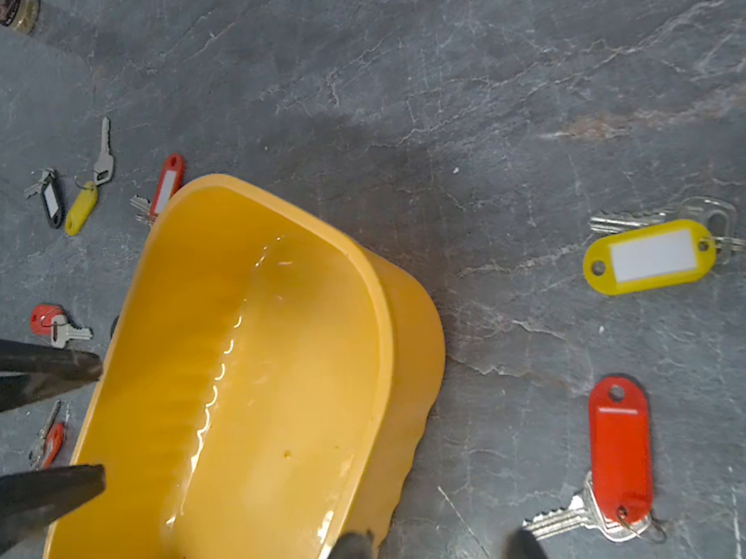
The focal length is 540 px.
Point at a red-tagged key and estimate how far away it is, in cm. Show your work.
Pixel: (617, 403)
Edges: (591, 451), (649, 448)
Span in the image = √((649 − 591)² + (451 − 448)²) = 58 px
True span ≈ 2.1 cm
Distance = focal length × true span / span in the image = 540 × 2.1 / 58 = 19.6 cm
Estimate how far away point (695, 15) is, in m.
0.215
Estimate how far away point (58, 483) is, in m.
0.180
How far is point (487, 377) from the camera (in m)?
0.238
